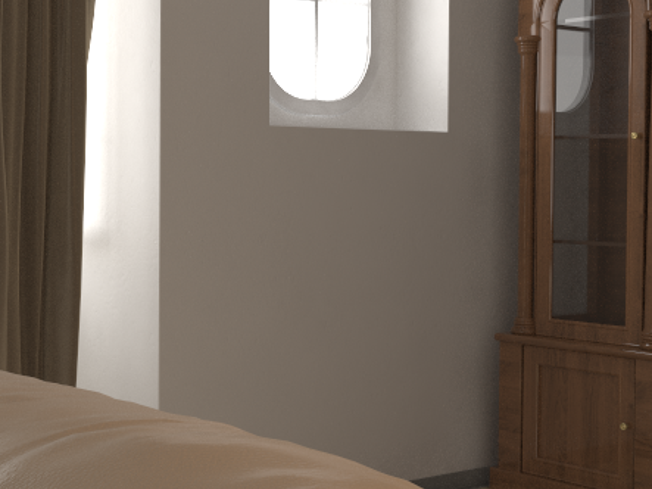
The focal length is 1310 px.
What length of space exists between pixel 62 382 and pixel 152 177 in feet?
2.13

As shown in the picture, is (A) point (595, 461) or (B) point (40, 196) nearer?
(B) point (40, 196)

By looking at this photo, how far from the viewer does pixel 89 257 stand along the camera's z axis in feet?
13.3

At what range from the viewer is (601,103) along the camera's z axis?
4395 millimetres

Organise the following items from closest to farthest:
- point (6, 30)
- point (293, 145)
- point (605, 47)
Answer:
point (6, 30), point (293, 145), point (605, 47)

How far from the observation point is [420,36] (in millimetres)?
4658

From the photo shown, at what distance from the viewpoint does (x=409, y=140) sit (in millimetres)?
4451

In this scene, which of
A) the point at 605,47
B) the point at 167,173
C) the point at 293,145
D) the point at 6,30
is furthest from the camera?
the point at 605,47

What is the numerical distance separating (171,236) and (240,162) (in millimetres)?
338

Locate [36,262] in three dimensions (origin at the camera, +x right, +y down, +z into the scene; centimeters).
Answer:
(-82, 5, 364)

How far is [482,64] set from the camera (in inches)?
184

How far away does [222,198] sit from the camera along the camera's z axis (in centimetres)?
392

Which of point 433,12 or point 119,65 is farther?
point 433,12

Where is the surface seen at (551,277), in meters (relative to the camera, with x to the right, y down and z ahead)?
(0.76, 0.11, 4.55)

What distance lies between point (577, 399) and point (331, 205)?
3.44 feet

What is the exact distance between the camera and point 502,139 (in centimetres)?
476

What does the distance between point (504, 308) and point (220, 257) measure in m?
1.31

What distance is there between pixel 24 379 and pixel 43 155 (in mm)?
2504

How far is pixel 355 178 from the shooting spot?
429cm

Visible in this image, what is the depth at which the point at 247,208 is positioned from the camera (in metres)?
3.99

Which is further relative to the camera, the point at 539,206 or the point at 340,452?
the point at 539,206

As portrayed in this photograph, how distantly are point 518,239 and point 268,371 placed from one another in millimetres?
1085

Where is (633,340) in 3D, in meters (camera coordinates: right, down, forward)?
(0.97, 0.31, 4.32)
